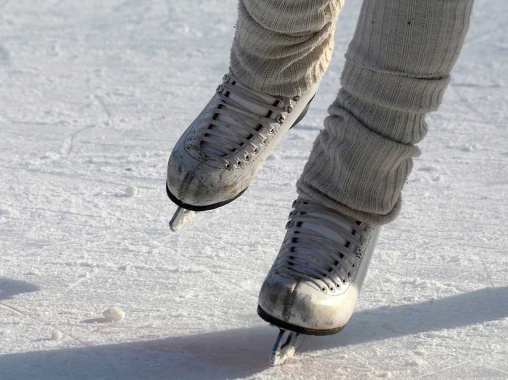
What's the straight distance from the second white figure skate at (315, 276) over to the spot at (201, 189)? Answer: The distance of the second white figure skate at (315, 276) from the spot at (201, 189) is about 0.18m.
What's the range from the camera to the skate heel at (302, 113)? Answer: The photo places the skate heel at (302, 113) at a depth of 1.53m.
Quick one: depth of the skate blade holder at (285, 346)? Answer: From the look of it, the skate blade holder at (285, 346) is 1.30m from the camera.
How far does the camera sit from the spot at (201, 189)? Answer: From the lens, the spot at (201, 189) is about 1.40m away.
